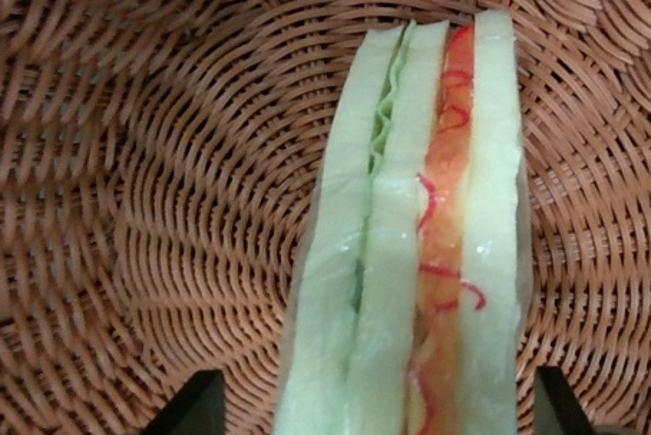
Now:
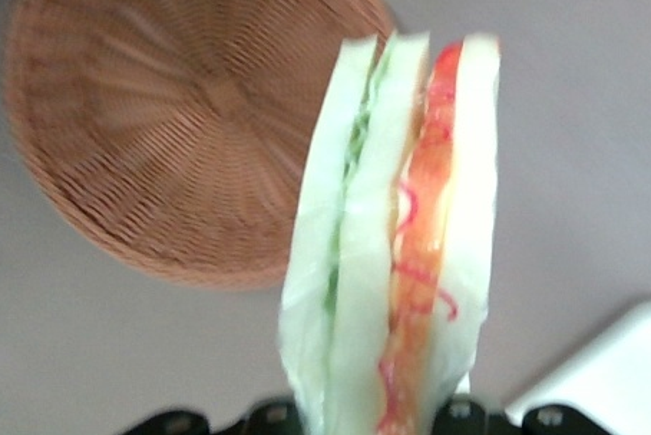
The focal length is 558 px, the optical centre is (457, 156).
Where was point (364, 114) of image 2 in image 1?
moved
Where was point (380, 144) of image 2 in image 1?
moved
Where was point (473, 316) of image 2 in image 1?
moved
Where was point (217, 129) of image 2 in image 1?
hidden
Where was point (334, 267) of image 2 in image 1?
moved
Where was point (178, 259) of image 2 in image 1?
out of view
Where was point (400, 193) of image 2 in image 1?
moved
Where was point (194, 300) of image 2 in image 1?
out of view
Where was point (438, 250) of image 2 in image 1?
moved
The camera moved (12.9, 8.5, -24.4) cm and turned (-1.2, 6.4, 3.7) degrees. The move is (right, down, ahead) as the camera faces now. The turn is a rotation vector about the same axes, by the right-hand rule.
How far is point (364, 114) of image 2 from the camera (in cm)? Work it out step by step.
Same point in image 1: it moved, so can't triangulate
Depth by eye ≈ 14.1 cm
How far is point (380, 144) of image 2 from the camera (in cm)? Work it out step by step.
Same point in image 1: it moved, so can't triangulate
Depth by eye ≈ 13.4 cm
